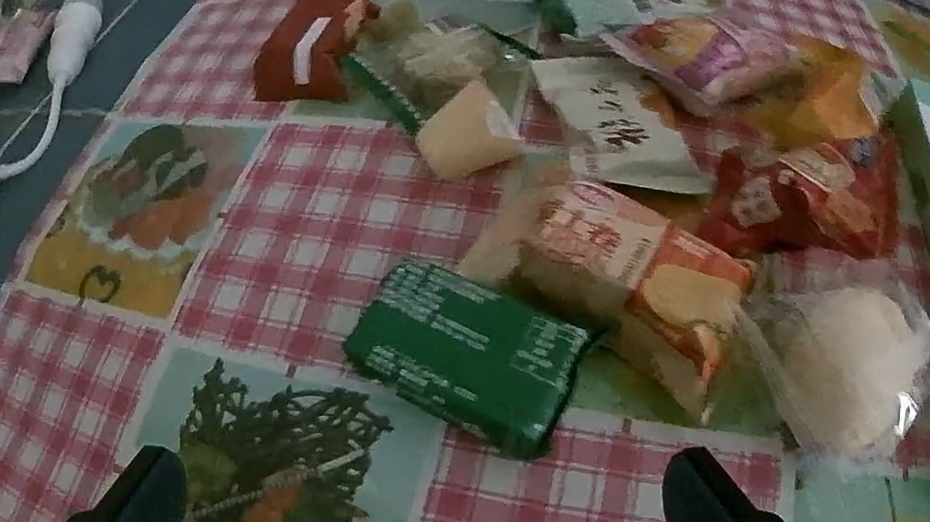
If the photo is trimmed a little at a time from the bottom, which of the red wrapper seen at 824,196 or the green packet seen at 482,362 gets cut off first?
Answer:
The green packet.
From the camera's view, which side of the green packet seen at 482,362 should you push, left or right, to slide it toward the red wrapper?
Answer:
Left.
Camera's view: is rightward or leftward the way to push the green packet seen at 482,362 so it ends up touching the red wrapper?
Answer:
Rightward.
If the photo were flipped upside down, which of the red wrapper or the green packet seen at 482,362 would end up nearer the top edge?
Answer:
The green packet.
